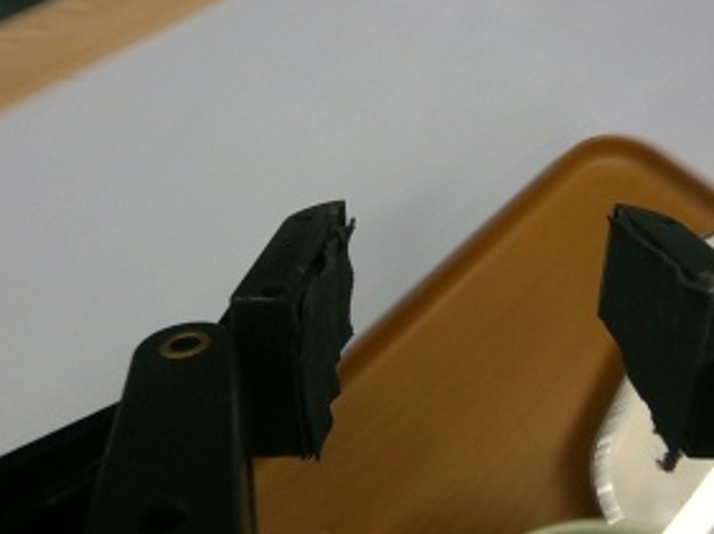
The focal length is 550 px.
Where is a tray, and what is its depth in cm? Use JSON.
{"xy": [481, 375], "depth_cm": 23.4}
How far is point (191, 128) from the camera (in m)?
0.294
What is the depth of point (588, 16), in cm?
36.1
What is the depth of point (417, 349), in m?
0.238
